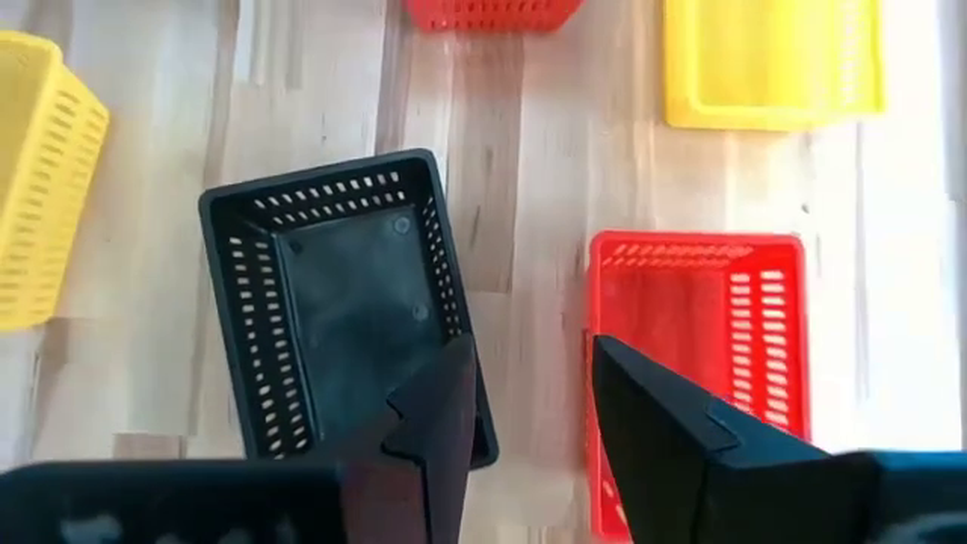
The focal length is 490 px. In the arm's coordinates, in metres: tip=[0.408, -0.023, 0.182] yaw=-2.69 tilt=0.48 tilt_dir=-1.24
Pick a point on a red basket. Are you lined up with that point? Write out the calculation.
Red basket: at (697, 293)
Where the gripper would land: (487, 341)
Error right in the picture ≈ 0.131 m
Error up in the picture ≈ 0.029 m
Picture right, in the arm's axes = (cos(yaw), sin(yaw)) = (cos(-2.69), sin(-2.69)) = (-0.900, -0.436)
Picture up, in the arm's axes = (-sin(yaw), cos(yaw)) = (0.436, -0.900)
Move = error right × picture right + error up × picture up = 0.131 × (-0.900, -0.436) + 0.029 × (0.436, -0.900) = (-0.105, -0.083) m
Goal = tip + move = (0.408, -0.023) + (-0.105, -0.083) = (0.303, -0.106) m
Distance to move = √((-0.105)² + (-0.083)²) = 0.134 m
Lined up (within 0.02 m)? 0.134 ≥ 0.02, so no
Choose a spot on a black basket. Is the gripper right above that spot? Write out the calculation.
Black basket: at (337, 281)
Where the gripper would land: (487, 341)
Error right in the picture ≈ -0.089 m
Error up in the picture ≈ 0.034 m
Picture right, in the arm's axes = (cos(yaw), sin(yaw)) = (cos(-2.69), sin(-2.69)) = (-0.900, -0.436)
Picture up, in the arm's axes = (-sin(yaw), cos(yaw)) = (0.436, -0.900)
Move = error right × picture right + error up × picture up = -0.089 × (-0.900, -0.436) + 0.034 × (0.436, -0.900) = (0.095, 0.008) m
Goal = tip + move = (0.408, -0.023) + (0.095, 0.008) = (0.503, -0.015) m
Distance to move = √(0.095² + 0.008²) = 0.095 m
Lined up (within 0.02 m)? 0.095 ≥ 0.02, so no
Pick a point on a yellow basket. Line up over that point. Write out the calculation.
Yellow basket: at (52, 112)
Where the gripper would land: (487, 341)
Error right in the picture ≈ -0.218 m
Error up in the picture ≈ 0.111 m
Picture right, in the arm's axes = (cos(yaw), sin(yaw)) = (cos(-2.69), sin(-2.69)) = (-0.900, -0.436)
Picture up, in the arm's axes = (-sin(yaw), cos(yaw)) = (0.436, -0.900)
Move = error right × picture right + error up × picture up = -0.218 × (-0.900, -0.436) + 0.111 × (0.436, -0.900) = (0.245, -0.005) m
Goal = tip + move = (0.408, -0.023) + (0.245, -0.005) = (0.653, -0.028) m
Distance to move = √(0.245² + (-0.005)²) = 0.245 m
Already lined up (within 0.02 m)? 0.245 ≥ 0.02, so no
